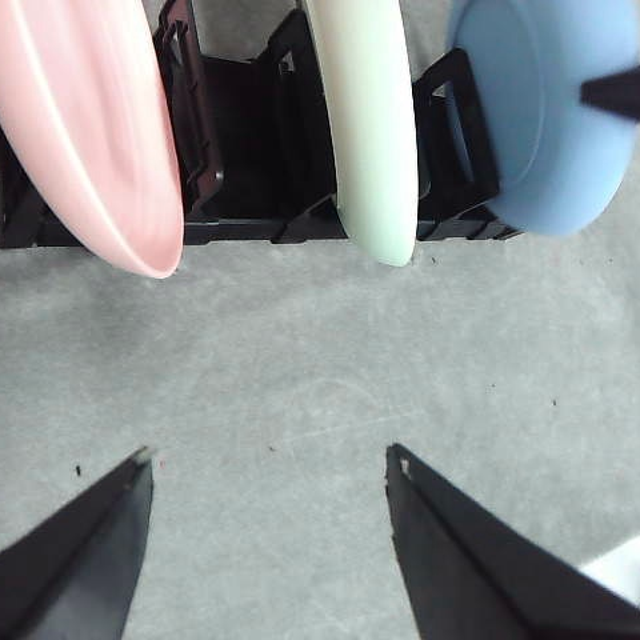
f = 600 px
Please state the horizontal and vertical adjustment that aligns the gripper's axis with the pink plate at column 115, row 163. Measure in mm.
75 mm left, 40 mm up
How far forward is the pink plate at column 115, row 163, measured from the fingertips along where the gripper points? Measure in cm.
~19 cm
